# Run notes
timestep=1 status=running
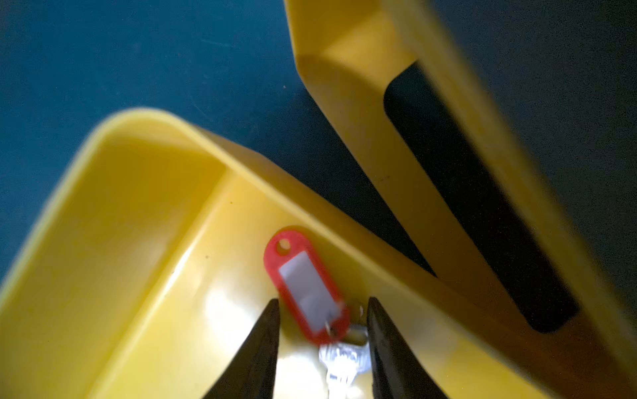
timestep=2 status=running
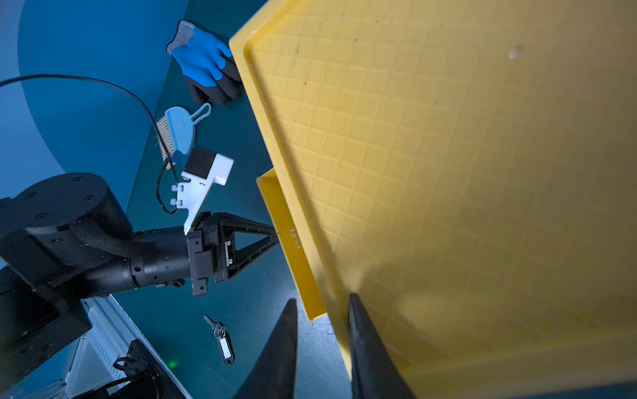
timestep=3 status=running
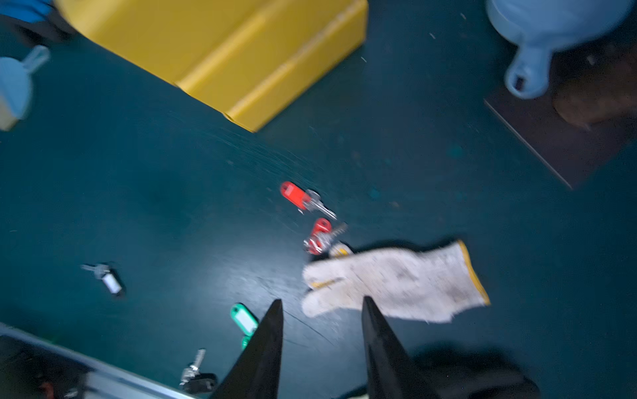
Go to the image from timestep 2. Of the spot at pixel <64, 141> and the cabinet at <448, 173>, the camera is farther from the spot at pixel <64, 141>.
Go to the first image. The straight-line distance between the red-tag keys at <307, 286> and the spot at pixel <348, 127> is 68mm.
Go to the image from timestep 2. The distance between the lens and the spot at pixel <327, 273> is 98mm.
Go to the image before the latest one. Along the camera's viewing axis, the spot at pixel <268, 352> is 70mm out.
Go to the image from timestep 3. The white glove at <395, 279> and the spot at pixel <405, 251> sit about 36mm from each other.
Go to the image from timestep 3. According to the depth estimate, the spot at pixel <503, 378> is 265mm from the camera.
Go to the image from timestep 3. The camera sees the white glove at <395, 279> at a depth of 290mm.
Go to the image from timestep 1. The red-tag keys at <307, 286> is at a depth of 97mm.
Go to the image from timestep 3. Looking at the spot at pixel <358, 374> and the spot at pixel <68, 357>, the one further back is the spot at pixel <68, 357>.
